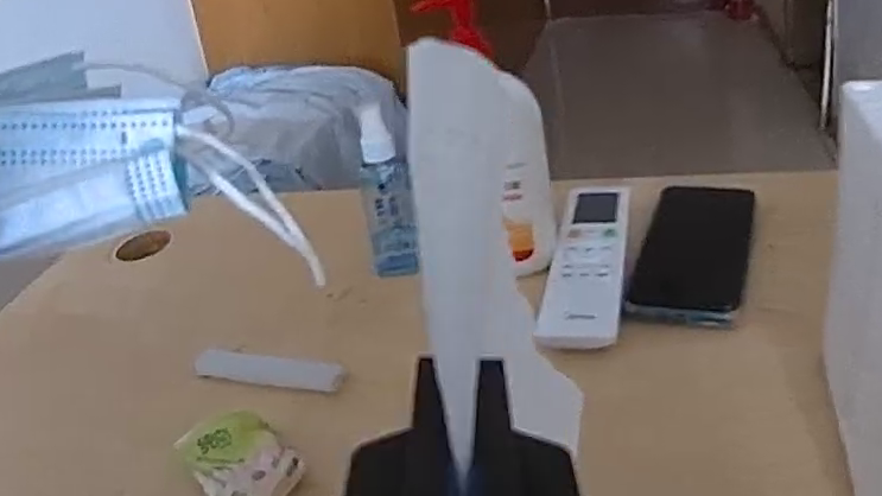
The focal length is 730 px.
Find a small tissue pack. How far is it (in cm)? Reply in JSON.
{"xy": [240, 464], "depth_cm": 35.7}
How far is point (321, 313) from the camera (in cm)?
50.7
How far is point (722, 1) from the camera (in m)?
3.90
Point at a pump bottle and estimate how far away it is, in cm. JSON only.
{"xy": [522, 201], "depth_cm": 48.0}
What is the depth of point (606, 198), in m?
0.55
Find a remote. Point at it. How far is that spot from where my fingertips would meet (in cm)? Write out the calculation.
Where the fingertips would meet: at (463, 391), depth ~ 12.9 cm
Remote: at (584, 268), depth ~ 46.9 cm
Ahead = object depth - fingertip depth = 46.9 - 12.9 = 34.0 cm
Right of the fingertips ~ 8.2 cm
Down from the fingertips ~ 1.4 cm
Straight-line distance = sqrt(ahead**2 + right**2 + down**2) = sqrt(34.0**2 + 8.2**2 + 1.4**2) = 35.0 cm
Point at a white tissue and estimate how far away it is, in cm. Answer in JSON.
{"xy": [456, 214], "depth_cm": 10.9}
